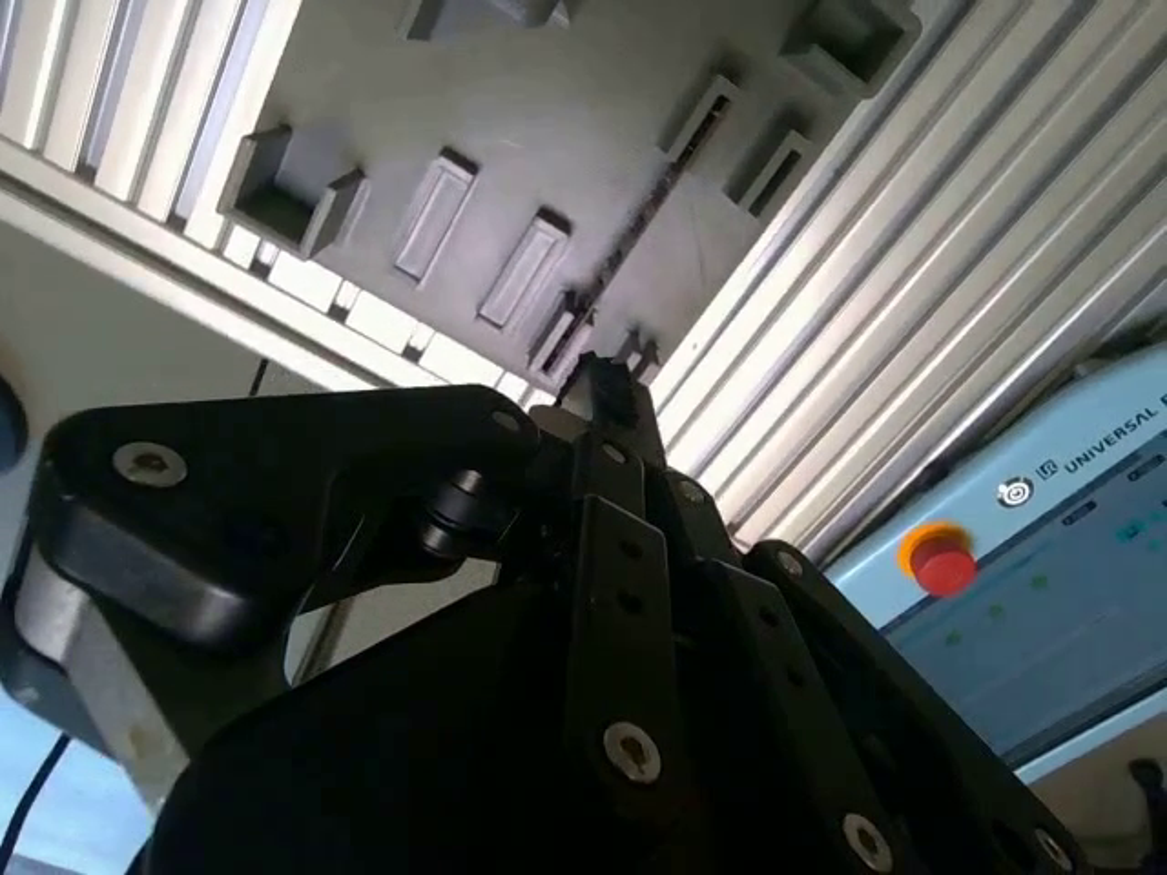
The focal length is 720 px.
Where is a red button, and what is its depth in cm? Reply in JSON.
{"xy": [941, 564], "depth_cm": 35.4}
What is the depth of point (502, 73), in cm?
28.9
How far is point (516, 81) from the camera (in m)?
0.290
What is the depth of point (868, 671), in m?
0.098
